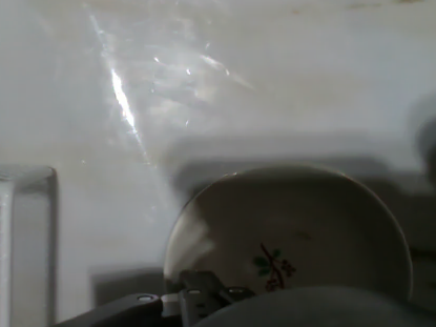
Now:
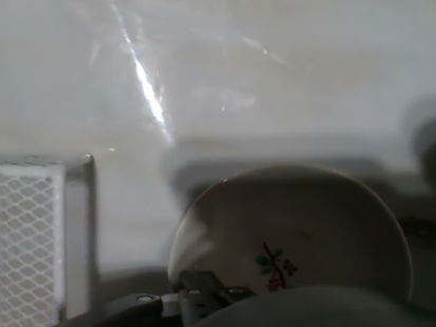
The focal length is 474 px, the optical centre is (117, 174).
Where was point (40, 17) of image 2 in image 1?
[5, 28]
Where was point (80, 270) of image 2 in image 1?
[40, 283]
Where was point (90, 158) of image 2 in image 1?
[52, 171]
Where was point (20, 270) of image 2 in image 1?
out of view
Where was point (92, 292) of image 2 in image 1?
[52, 306]
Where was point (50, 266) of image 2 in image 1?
out of view
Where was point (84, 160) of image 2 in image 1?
[44, 174]
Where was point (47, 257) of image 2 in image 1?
out of view
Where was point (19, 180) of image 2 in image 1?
out of view
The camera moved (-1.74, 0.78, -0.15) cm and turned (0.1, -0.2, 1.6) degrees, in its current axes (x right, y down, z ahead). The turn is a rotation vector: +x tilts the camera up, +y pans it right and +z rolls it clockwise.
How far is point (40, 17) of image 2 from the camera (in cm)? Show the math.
Same point in image 1: (5, 28)
Lens distortion: small
With the camera's turn undone = (5, 28) rotated by (-0.1, 0.2, -1.6) degrees = (3, 32)
Shift in x = 3 - 40 = -37 px
Pixels from centre = 3 - 117 = -114 px
Depth = (focal length * move right - pixels from centre * move ahead) / shift = (474 * (-1.74) - (-114) * (-0.15)) / (-37) = (-824.76 - 17.1) / (-37) = -841.86 / (-37) = 22.8 cm
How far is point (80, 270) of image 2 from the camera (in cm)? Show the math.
Same point in image 1: (40, 283)
Lens distortion: small
With the camera's turn undone = (40, 283) rotated by (-0.1, 0.2, -1.6) degrees = (45, 286)
Shift in x = 45 - 80 = -35 px
Pixels from centre = 45 - 117 = -72 px
Depth = (focal length * move right - pixels from centre * move ahead) / shift = (474 * (-1.74) - (-72) * (-0.15)) / (-35) = (-824.76 - 10.8) / (-35) = -835.56 / (-35) = 23.9 cm
